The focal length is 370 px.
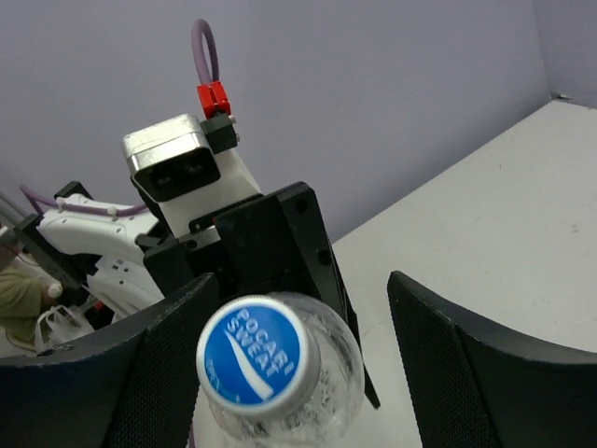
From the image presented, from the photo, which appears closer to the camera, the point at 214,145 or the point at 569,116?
the point at 214,145

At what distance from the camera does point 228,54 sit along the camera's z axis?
24.70 inches

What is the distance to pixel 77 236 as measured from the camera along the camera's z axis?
40.8 cm

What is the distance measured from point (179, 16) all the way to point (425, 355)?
0.636 meters

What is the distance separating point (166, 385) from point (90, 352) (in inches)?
1.20

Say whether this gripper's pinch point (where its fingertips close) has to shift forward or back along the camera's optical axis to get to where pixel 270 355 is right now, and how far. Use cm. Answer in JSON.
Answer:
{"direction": "back", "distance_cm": 5.6}

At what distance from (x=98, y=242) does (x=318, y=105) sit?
0.472 m

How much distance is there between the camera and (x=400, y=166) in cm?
80.7

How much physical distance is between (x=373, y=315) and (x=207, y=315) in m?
0.499

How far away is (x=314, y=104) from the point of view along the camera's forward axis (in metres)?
0.706

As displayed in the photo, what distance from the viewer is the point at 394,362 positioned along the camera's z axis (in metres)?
0.517

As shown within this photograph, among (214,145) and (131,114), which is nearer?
(214,145)

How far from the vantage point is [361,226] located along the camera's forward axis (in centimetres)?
79.8

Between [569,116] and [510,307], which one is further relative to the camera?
[569,116]

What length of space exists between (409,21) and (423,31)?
0.034 metres

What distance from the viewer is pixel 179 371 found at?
0.347 feet

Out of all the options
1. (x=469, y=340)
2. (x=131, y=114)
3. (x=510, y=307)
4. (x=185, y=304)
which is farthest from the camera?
(x=131, y=114)

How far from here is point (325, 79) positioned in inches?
27.13

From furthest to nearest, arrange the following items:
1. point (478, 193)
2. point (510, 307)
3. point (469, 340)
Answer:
1. point (478, 193)
2. point (510, 307)
3. point (469, 340)

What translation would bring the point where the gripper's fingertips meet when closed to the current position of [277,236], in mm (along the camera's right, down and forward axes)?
(-16, -14, 72)

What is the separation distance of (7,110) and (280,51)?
0.454m

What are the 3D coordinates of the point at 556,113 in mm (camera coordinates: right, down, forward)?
(504, -234, 729)

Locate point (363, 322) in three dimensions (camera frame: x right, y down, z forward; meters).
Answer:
(0.094, 0.152, 0.602)

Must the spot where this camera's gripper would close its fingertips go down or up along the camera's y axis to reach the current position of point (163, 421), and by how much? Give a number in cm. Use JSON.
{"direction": "down", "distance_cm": 3.2}

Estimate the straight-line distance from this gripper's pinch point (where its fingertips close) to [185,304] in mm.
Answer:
52

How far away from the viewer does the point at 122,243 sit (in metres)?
0.381

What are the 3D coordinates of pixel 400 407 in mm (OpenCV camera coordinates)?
(121, 227, 466)
